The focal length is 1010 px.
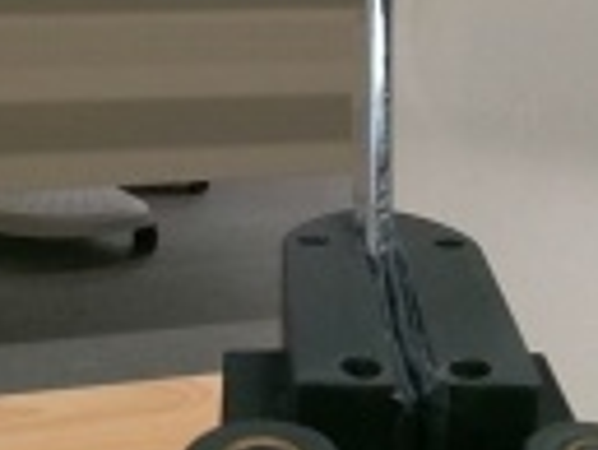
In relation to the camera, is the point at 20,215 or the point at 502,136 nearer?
the point at 502,136

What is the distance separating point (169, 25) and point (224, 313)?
1.930 feet

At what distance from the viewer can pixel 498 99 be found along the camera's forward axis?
0.179 meters

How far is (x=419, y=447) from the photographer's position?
0.081 meters

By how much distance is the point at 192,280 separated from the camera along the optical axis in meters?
1.857

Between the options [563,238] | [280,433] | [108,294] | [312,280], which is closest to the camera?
[280,433]

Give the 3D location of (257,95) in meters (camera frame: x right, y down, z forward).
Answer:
(-0.060, -0.184, 1.427)

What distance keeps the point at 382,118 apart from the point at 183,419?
36.0cm

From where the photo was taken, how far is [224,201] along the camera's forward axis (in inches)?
86.78

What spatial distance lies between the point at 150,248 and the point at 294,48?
692mm

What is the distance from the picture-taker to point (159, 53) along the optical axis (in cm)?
136.2

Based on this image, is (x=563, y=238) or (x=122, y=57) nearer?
(x=563, y=238)

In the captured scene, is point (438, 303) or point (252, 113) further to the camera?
point (252, 113)

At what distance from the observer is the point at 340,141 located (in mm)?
1494

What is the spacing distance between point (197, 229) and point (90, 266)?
268 millimetres

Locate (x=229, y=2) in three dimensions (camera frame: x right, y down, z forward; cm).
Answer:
(-9.5, -30.0, 135.6)

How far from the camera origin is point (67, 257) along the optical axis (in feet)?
6.232

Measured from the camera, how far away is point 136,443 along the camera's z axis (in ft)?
1.457

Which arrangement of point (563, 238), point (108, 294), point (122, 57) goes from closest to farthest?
point (563, 238) < point (122, 57) < point (108, 294)

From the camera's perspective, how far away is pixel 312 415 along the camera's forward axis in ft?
0.263

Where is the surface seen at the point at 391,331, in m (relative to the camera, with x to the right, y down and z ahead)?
(0.008, 0.010, 0.090)

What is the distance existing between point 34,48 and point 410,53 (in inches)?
47.92

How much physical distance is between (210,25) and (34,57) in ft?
0.784
